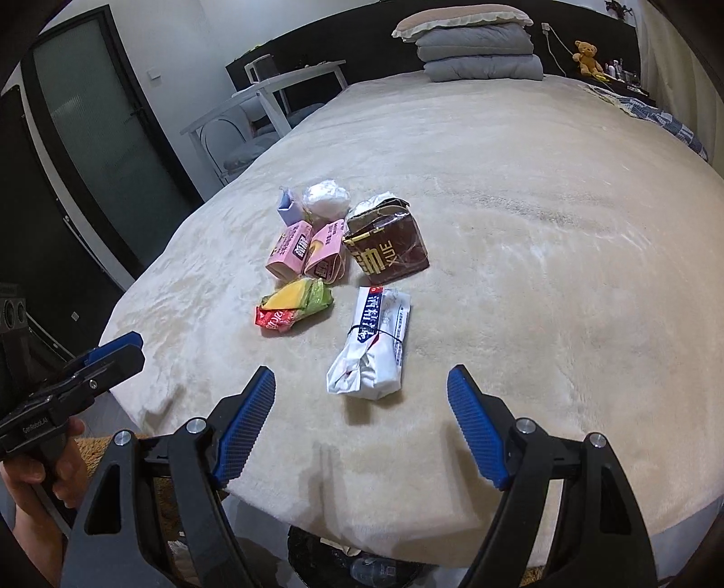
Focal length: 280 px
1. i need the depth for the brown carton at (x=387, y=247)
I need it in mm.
The camera is 212mm from the brown carton at (x=387, y=247).
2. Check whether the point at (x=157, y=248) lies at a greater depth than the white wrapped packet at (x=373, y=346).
yes
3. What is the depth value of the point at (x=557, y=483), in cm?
Close to 10cm.
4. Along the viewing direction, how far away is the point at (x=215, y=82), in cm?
139cm or so.
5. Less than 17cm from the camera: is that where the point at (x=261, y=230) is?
no
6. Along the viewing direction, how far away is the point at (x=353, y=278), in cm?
About 25cm from the camera.
